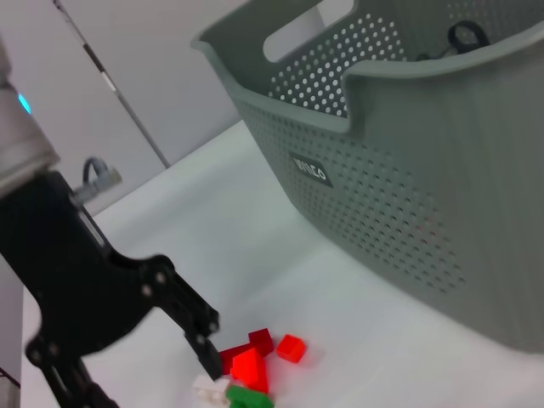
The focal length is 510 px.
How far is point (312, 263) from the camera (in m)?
0.452
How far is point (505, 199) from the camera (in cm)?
21.6
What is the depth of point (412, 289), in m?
0.349
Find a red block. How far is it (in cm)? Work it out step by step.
Pixel: (291, 348)
Edge pixels: (279, 342), (303, 354)
Apparent size = sqrt((303 - 279)^2 + (354 - 342)^2) = 27 px
Real size: about 1.9 cm
Distance from the camera = focal length * real size / apparent size = 510 * 1.9 / 27 = 35.9 cm
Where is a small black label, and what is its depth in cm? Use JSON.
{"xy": [312, 169], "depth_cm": 36.2}
